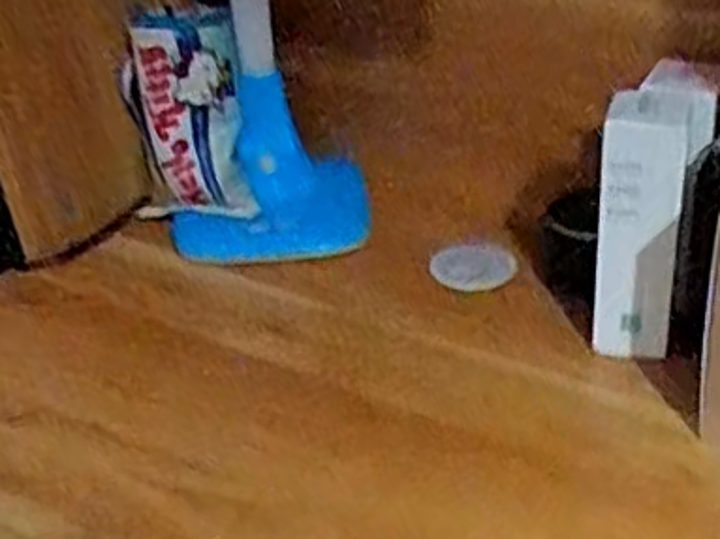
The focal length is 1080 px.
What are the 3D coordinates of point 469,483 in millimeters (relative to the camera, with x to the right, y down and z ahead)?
(62, 123, 612)

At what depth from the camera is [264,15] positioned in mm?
815

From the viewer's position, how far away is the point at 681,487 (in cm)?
59.5

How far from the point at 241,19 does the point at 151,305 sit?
0.211 meters

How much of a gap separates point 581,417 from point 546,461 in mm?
48

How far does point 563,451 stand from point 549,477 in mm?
27

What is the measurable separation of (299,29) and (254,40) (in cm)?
6.8

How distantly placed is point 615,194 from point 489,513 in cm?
20.5

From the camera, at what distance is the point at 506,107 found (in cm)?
84.1

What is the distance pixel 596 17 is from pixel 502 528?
379mm

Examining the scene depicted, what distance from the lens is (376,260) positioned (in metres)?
0.881

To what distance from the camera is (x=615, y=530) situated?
0.572 meters

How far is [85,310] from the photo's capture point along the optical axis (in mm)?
810

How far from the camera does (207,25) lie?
0.794m

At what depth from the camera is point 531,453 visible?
0.627 meters

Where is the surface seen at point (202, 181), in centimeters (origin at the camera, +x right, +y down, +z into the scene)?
(-11.5, -6.4, 85.8)

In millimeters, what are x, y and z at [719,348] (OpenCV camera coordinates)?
(205, 44, 599)

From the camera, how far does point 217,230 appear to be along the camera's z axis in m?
0.858
